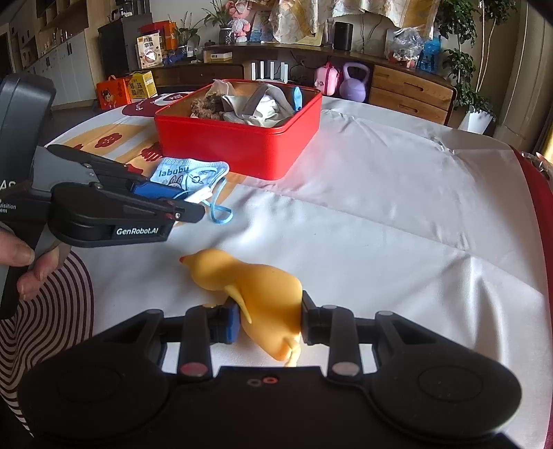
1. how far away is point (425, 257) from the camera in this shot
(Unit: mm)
197 mm
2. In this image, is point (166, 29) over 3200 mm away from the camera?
no
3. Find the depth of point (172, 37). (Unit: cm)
159.8 cm
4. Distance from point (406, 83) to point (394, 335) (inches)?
60.8 in
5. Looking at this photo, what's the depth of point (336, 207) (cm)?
24.5 cm
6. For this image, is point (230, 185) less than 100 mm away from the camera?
no
